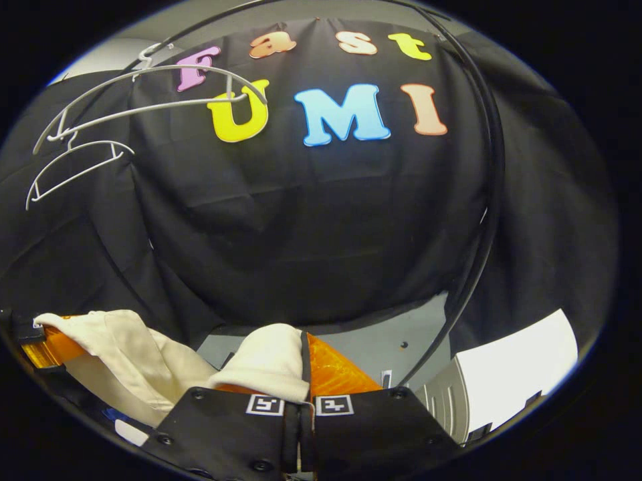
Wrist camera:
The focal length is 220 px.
1. In this image, is the spot at pixel (180, 152) over 400 millimeters away from the camera?
Yes
2. Which sits further from the lens, the spot at pixel (210, 96) or the spot at pixel (443, 348)? Tell me briefly.
The spot at pixel (443, 348) is further.
3. Quick sanity check: the spot at pixel (312, 329) more than 600 millimeters out from the camera?
Yes
4. Is the spot at pixel (305, 369) more in the foreground than the spot at pixel (315, 216)?
Yes
5. What is the depth value of the spot at pixel (368, 139) (mm)? Tell me briefly.
Roughly 752 millimeters from the viewpoint.
6. For the log: distance between the spot at pixel (368, 139) and the spot at pixel (312, 329) (mm)? Tell me briefly.
Around 1100 millimeters, point to point.
7. need distance the spot at pixel (315, 216) to the spot at pixel (210, 96)
Measure in mm. Tell me briefly.
I'd say 800 millimeters.
